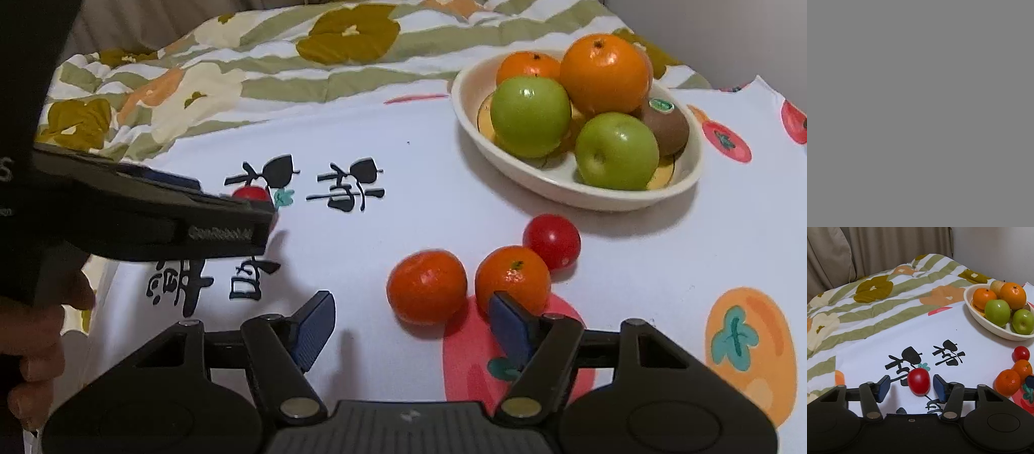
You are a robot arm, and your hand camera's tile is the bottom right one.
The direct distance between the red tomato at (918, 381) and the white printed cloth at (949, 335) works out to 0.112 m.
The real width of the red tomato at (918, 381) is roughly 0.029 m.
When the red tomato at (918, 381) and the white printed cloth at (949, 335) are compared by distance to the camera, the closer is the red tomato.
